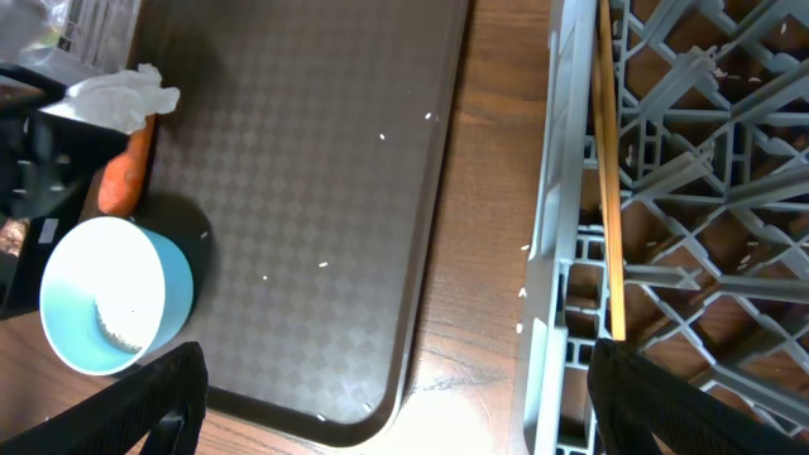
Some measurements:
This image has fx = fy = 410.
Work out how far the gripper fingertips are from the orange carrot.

~35.8 centimetres

